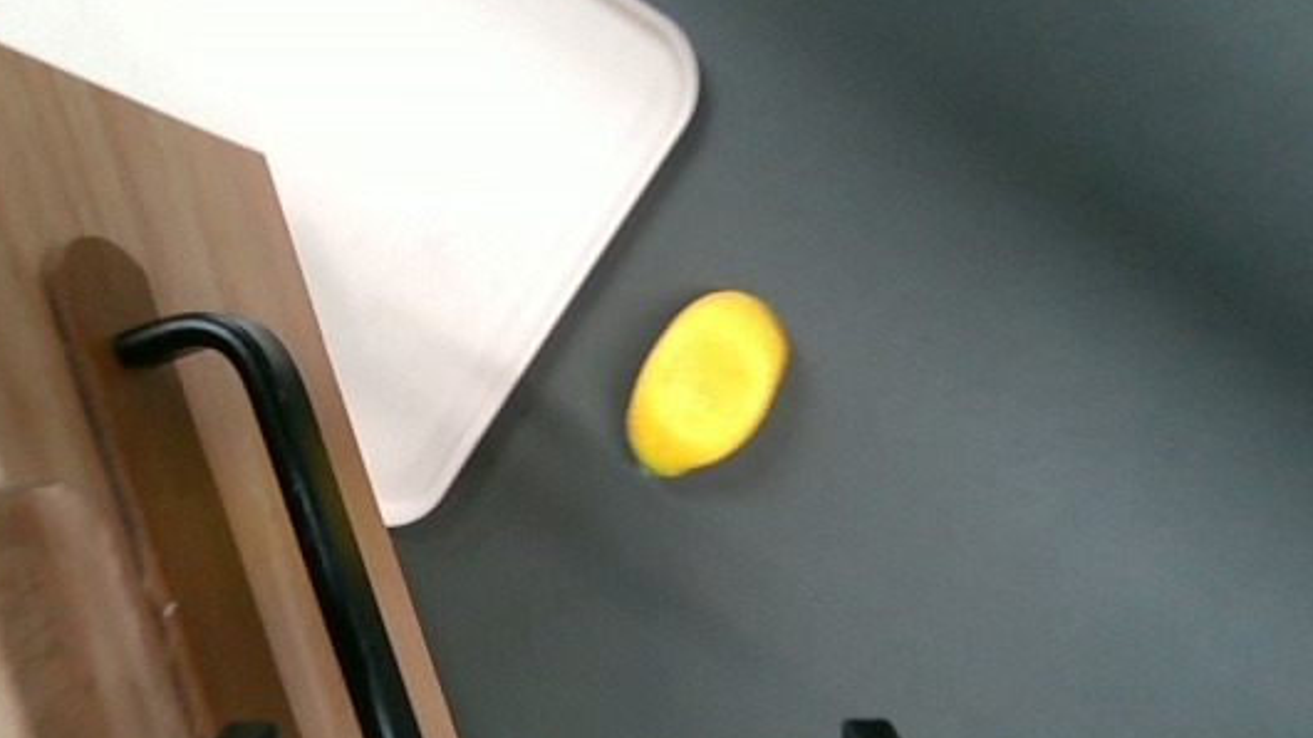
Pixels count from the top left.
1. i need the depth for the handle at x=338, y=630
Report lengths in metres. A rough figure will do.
0.17 metres
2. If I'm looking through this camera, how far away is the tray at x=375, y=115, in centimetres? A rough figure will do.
45 centimetres
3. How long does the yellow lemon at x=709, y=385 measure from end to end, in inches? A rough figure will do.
3 inches
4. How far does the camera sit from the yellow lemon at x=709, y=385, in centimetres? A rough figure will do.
41 centimetres
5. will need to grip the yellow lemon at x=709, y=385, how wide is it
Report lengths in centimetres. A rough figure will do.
5 centimetres
